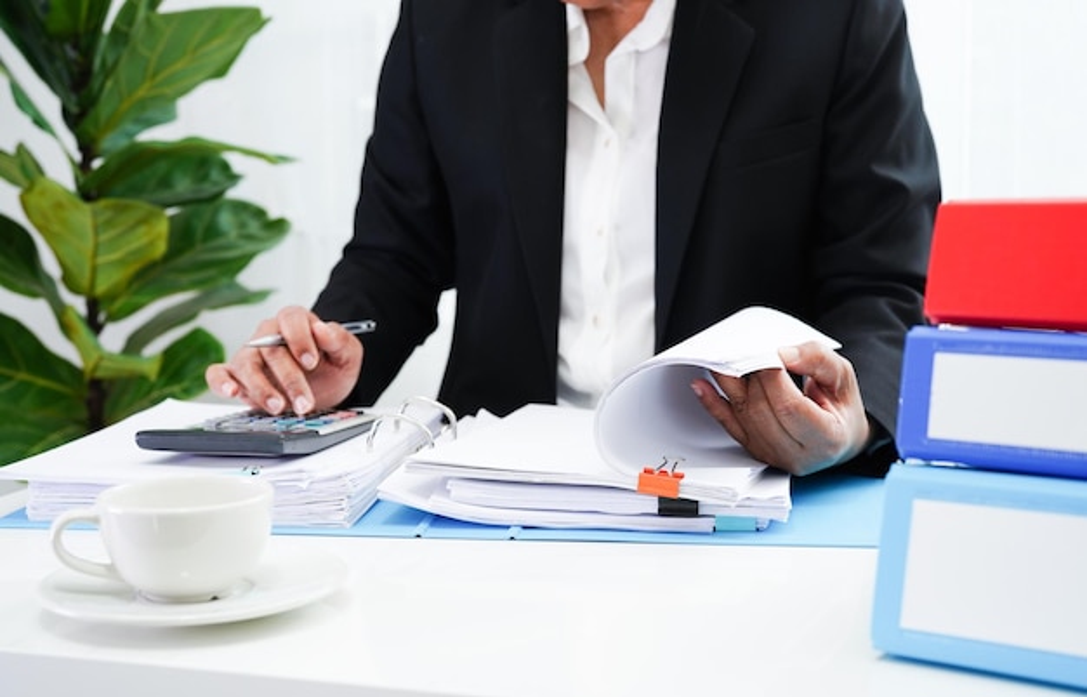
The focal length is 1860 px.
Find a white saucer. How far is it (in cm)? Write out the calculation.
Pixel: (240, 604)
Endpoints: (46, 607), (344, 576)
Apparent size = √((344 − 46)² + (607 − 576)²) = 300 px
Actual size ≈ 15.7 cm
Depth = focal length × actual size / apparent size = 1860 × 15.7 / 300 = 97.3 cm
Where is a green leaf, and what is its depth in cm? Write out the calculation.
Pixel: (169, 172)
Endpoints: (80, 185), (289, 159)
Apparent size = √((289 − 80)² + (185 − 159)²) = 211 px
Actual size ≈ 22.6 cm
Depth = focal length × actual size / apparent size = 1860 × 22.6 / 211 = 199.2 cm
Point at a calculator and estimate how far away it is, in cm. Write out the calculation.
Pixel: (261, 433)
Endpoints: (136, 442), (372, 424)
Apparent size = √((372 − 136)² + (442 − 424)²) = 237 px
Actual size ≈ 15.1 cm
Depth = focal length × actual size / apparent size = 1860 × 15.1 / 237 = 118.5 cm
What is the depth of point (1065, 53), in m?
1.908
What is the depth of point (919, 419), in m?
0.906
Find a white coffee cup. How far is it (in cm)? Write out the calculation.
Pixel: (176, 534)
Endpoints: (52, 546), (270, 527)
Apparent size = √((270 − 52)² + (546 − 527)²) = 219 px
Actual size ≈ 11.1 cm
Depth = focal length × actual size / apparent size = 1860 × 11.1 / 219 = 94.3 cm
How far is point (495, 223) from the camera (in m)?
1.583
